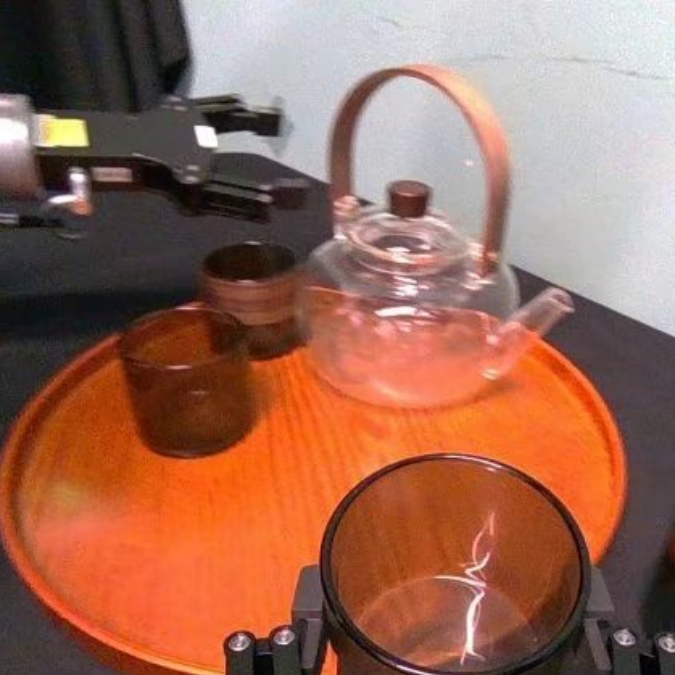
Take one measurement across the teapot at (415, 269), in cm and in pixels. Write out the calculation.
Physical size ≈ 19.0 cm
Opposite edges: (346, 98), (468, 398)
Apparent size = √((468 − 346)² + (398 − 98)²) = 324 px
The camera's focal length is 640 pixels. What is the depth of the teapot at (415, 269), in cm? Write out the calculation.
Depth = focal length × physical size / apparent size = 640 × 19.0 / 324 = 37.5 cm
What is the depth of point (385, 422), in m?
0.38
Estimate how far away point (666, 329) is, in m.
0.52
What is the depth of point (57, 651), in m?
0.25
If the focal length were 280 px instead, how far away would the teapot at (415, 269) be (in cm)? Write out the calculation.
Depth = focal length × physical size / apparent size = 280 × 19.0 / 324 = 16.4 cm
